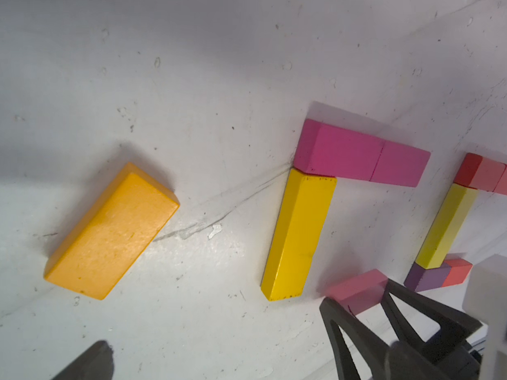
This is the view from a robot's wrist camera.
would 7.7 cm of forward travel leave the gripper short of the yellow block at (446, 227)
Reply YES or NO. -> YES
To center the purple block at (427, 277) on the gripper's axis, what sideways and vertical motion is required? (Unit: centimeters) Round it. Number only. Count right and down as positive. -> [19, 12]
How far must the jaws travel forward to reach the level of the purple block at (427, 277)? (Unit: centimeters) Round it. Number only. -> 17
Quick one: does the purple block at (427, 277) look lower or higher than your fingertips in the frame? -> higher
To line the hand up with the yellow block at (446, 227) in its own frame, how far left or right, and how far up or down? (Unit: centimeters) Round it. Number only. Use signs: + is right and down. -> [20, 6]
